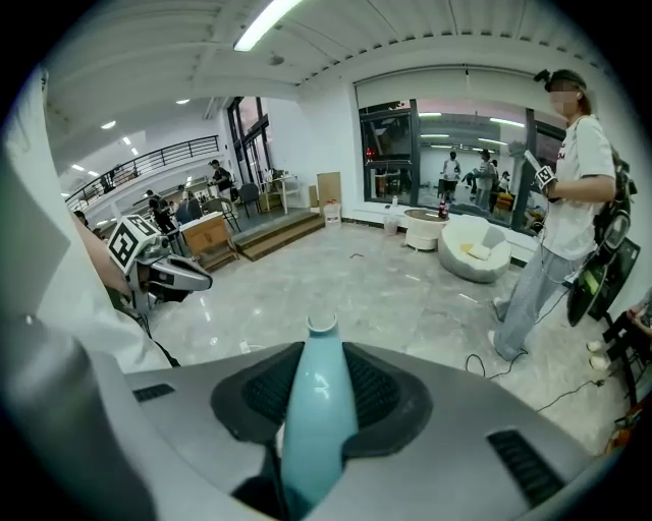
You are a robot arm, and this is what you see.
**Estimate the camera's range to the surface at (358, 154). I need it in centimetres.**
223.7

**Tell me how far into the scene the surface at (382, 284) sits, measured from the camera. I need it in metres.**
1.409

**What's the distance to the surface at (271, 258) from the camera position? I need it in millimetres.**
2082

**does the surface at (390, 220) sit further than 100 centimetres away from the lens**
Yes

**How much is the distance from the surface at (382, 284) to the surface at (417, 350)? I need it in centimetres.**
68.1

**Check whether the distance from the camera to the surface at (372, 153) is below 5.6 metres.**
Yes

